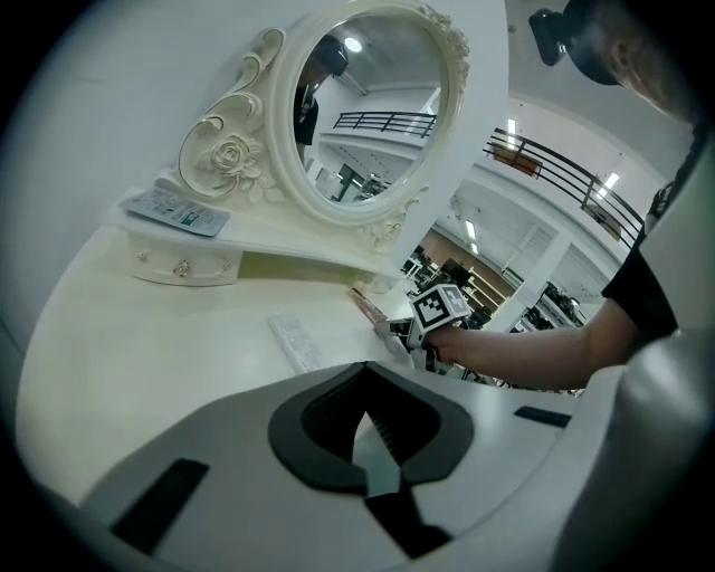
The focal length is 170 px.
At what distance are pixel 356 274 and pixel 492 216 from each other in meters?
3.767

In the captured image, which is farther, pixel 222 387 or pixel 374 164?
pixel 374 164

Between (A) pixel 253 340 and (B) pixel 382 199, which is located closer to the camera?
(A) pixel 253 340

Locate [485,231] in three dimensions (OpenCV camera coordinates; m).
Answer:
(3.115, -1.282, 3.517)

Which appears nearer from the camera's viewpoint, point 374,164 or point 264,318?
point 264,318

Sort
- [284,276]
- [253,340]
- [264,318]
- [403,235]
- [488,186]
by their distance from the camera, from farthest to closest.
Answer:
[488,186], [403,235], [284,276], [264,318], [253,340]

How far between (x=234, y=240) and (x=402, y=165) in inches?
167.61

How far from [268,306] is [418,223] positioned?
0.682m

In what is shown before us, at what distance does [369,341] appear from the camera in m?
0.350

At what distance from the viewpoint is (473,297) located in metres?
3.988

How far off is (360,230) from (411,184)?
24.4 centimetres

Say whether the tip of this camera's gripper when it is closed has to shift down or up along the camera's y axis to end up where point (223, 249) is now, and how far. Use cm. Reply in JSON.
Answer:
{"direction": "up", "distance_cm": 10.3}

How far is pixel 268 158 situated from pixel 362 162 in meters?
4.620

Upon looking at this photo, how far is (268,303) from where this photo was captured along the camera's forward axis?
0.277 metres

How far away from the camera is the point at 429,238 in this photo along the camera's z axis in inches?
171.95

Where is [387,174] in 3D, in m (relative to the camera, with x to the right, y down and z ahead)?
(0.659, -2.569, 3.561)

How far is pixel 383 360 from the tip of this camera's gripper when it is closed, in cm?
23.8

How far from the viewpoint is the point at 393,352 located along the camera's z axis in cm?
36.2

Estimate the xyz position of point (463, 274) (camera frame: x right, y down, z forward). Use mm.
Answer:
(2529, -229, 3740)

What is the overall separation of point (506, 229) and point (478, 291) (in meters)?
1.765

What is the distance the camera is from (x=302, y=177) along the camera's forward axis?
30.2 cm

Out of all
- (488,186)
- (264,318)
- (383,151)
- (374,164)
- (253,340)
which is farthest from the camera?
(374,164)

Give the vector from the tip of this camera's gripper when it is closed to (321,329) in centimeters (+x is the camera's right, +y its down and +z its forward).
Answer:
(-7.8, 3.0, 19.2)

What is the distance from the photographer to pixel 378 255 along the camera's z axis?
650 millimetres

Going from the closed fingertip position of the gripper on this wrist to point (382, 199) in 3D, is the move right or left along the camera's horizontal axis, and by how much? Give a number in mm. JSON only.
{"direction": "right", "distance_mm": 67}

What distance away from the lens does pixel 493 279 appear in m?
3.755

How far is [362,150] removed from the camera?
12.114 ft
